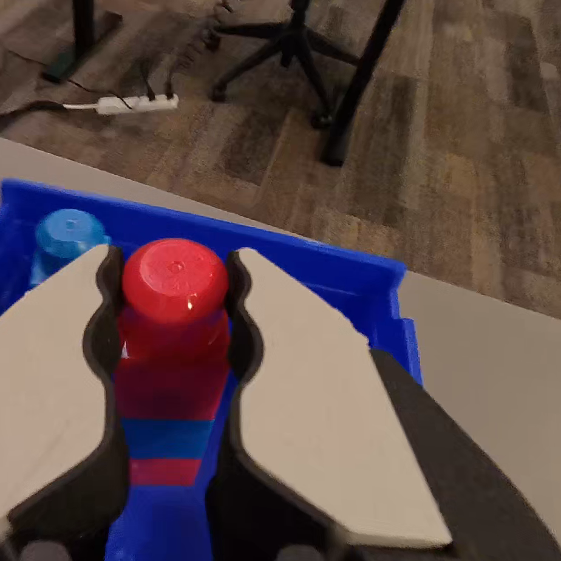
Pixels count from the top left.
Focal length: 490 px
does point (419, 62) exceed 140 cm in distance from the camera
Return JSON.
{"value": true}
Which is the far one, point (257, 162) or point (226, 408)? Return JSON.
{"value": "point (257, 162)"}
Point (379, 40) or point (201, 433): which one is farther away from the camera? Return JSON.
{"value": "point (379, 40)"}
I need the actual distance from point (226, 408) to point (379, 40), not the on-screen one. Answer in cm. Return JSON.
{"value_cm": 165}
